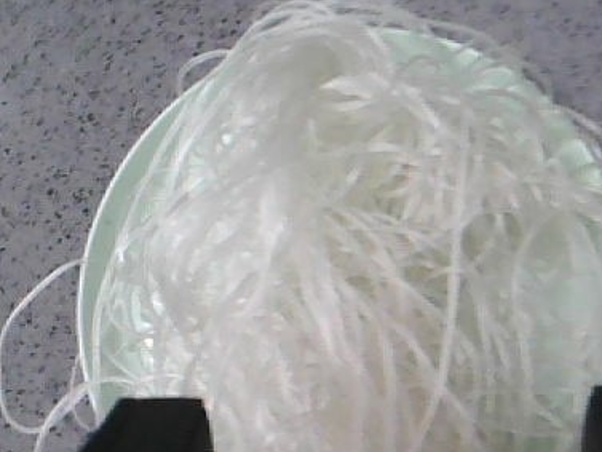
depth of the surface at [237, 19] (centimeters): 31
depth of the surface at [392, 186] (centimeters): 23
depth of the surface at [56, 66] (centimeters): 32
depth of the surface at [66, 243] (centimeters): 30
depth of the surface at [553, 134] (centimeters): 25
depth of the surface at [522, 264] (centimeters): 22
